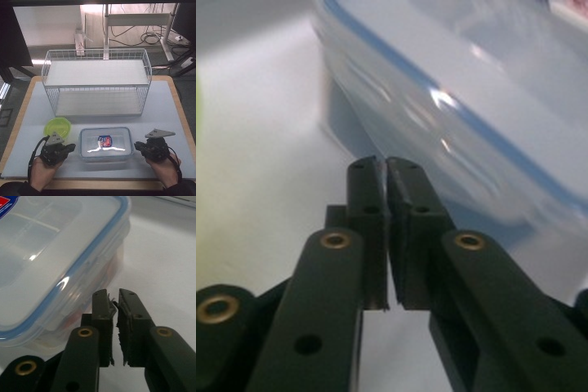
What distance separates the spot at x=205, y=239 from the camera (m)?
0.138 m
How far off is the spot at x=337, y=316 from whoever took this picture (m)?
0.055 m
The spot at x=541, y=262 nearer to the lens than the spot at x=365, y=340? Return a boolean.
false
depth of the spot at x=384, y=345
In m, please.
0.135 m
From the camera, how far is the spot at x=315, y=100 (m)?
0.187 m
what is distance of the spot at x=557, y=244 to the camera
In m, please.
0.178 m
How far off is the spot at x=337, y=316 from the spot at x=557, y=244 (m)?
0.151 m
